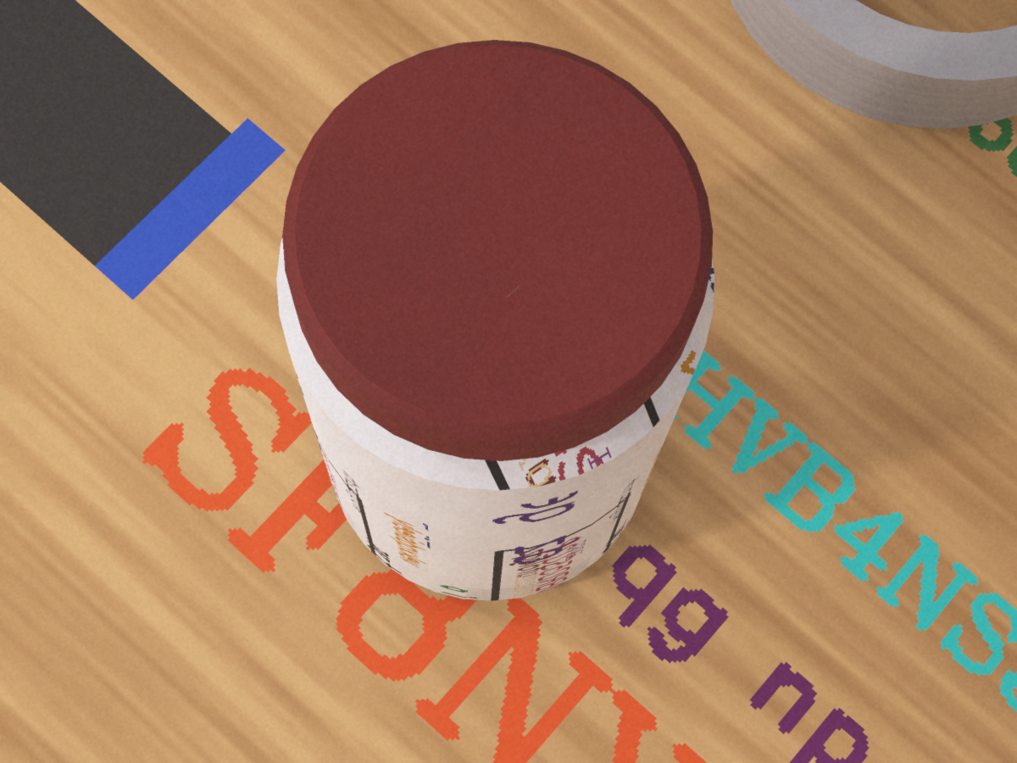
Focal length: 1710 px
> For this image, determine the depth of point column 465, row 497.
Depth: 26.2 centimeters.
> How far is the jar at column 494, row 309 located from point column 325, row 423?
Estimated: 4.1 centimeters.
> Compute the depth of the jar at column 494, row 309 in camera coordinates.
Depth: 24.3 centimeters.
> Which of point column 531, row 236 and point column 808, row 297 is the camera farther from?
That's point column 808, row 297.
